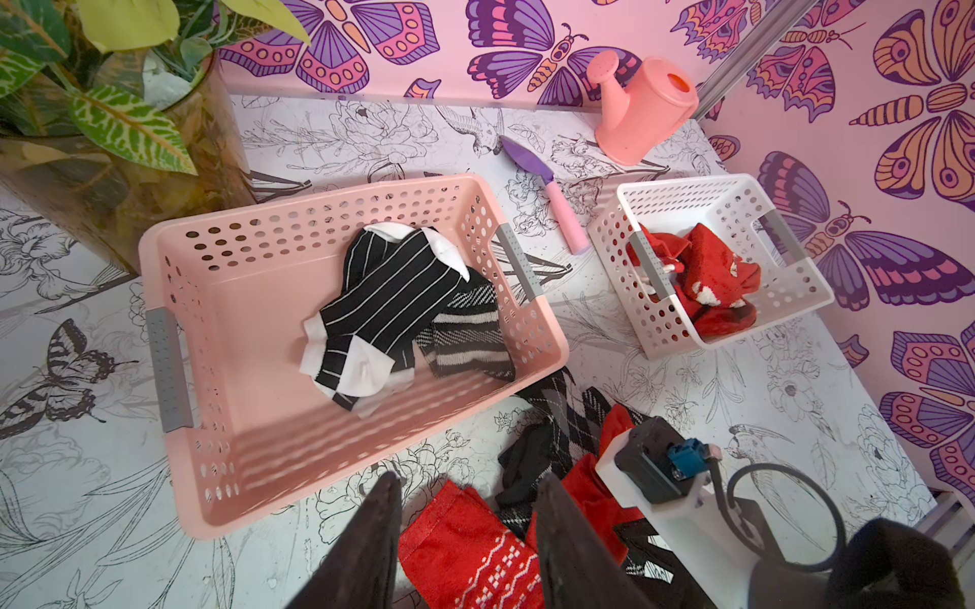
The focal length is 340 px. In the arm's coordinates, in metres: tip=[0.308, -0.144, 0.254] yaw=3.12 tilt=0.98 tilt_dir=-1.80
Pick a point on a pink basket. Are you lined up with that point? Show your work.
Pink basket: at (241, 271)
Spot straight below the gripper: (391, 490)
Error right in the image ≈ -0.160 m
Error up in the image ≈ 0.175 m
Image right, in the arm's axes = (cos(yaw), sin(yaw)) = (cos(3.12), sin(3.12)) = (-1.000, 0.022)
Image up, in the arm's axes = (-sin(yaw), cos(yaw)) = (-0.022, -1.000)
Move = error right × image right + error up × image up = -0.160 × (-1.000, 0.022) + 0.175 × (-0.022, -1.000) = (0.156, -0.179) m
Target = tip + move = (0.308, -0.144) + (0.156, -0.179) = (0.464, -0.323) m
Distance to move = √(0.156² + (-0.179)²) = 0.237 m
Lined up (within 0.02 m)? 0.237 ≥ 0.02, so no
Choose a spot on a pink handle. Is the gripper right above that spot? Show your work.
Pink handle: at (574, 233)
Spot straight below the gripper: (391, 490)
Error right in the image ≈ 0.210 m
Error up in the image ≈ 0.287 m
Image right, in the arm's axes = (cos(yaw), sin(yaw)) = (cos(3.12), sin(3.12)) = (-1.000, 0.022)
Image up, in the arm's axes = (-sin(yaw), cos(yaw)) = (-0.022, -1.000)
Move = error right × image right + error up × image up = 0.210 × (-1.000, 0.022) + 0.287 × (-0.022, -1.000) = (-0.216, -0.282) m
Target = tip + move = (0.308, -0.144) + (-0.216, -0.282) = (0.092, -0.426) m
Distance to move = √((-0.216)² + (-0.282)²) = 0.355 m
Lined up (within 0.02 m)? 0.355 ≥ 0.02, so no
